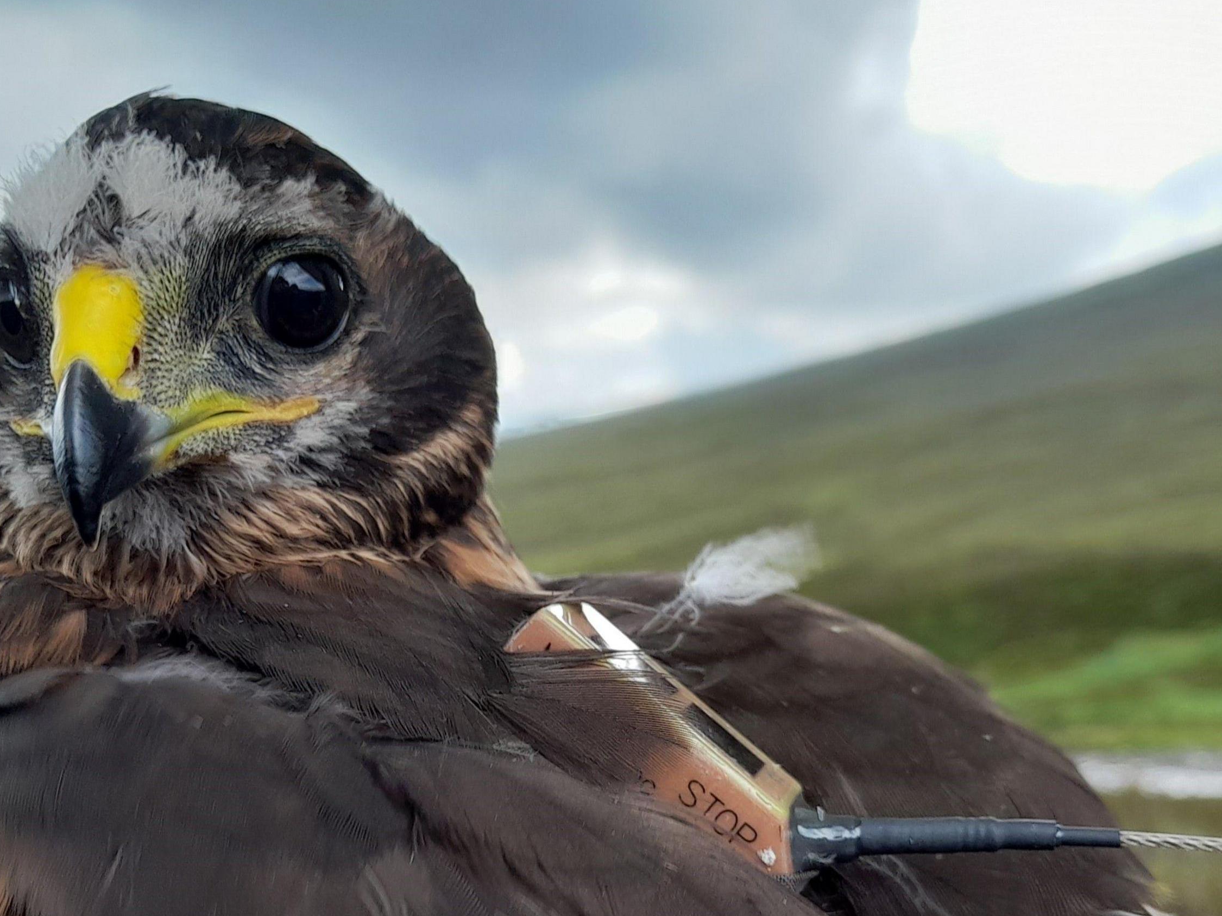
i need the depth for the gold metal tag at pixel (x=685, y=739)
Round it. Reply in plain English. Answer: I'd estimate 15cm.
